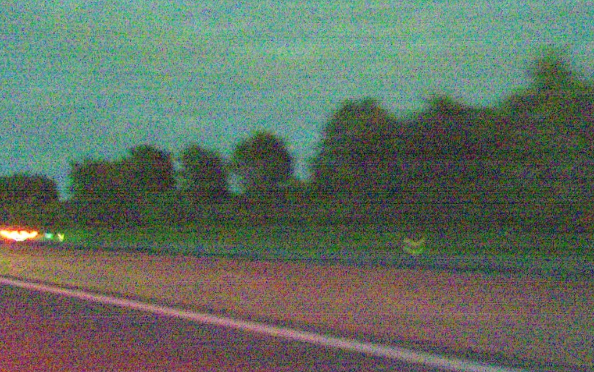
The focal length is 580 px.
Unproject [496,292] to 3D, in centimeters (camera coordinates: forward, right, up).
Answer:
(600, 214, -111)

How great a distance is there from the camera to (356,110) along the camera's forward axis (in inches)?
1675

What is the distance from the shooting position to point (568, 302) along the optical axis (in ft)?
17.6

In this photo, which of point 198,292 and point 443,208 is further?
point 443,208

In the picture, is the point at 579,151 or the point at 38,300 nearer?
the point at 38,300

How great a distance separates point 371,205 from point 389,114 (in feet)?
21.5

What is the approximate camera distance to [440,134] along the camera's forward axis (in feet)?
113

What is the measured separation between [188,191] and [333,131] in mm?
18494

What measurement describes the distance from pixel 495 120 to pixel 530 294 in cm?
2784

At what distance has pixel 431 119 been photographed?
3477 centimetres

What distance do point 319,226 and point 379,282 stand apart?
3640 cm

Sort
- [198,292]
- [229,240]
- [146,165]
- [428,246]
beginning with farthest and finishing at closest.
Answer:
[146,165] → [229,240] → [428,246] → [198,292]

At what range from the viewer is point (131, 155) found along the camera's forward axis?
69216mm

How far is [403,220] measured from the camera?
37255mm

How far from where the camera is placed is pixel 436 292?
654 centimetres

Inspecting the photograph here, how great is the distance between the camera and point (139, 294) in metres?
11.7

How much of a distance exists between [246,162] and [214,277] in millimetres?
38844

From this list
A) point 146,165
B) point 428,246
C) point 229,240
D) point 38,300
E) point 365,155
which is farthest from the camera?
point 146,165

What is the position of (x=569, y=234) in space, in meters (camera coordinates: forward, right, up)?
(28.76, 14.24, -2.47)

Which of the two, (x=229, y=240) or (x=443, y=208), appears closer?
(x=443, y=208)

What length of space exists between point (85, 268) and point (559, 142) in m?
25.5

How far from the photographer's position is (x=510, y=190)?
3153 cm

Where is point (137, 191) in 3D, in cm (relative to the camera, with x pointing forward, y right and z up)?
(6487, -1677, -63)
